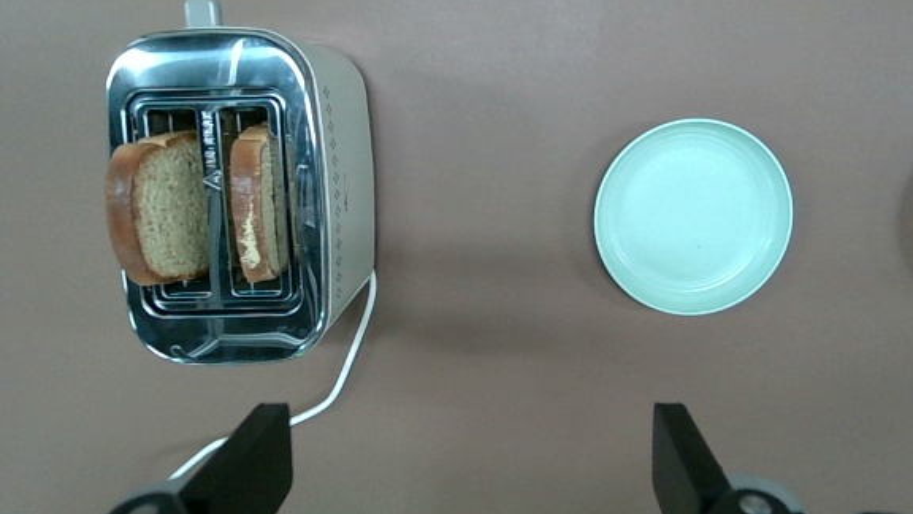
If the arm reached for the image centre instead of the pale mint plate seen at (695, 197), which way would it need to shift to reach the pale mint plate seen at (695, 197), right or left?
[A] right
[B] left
[A]
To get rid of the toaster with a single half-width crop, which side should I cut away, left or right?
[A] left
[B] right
[A]
